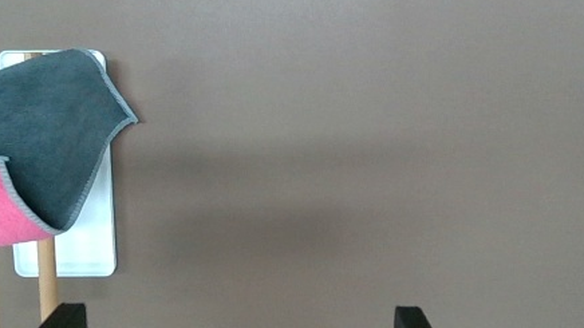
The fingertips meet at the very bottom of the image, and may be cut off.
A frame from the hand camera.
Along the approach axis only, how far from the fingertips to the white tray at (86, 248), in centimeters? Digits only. 37.6
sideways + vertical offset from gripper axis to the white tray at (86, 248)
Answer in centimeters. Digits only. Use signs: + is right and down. [-19.2, 10.8]
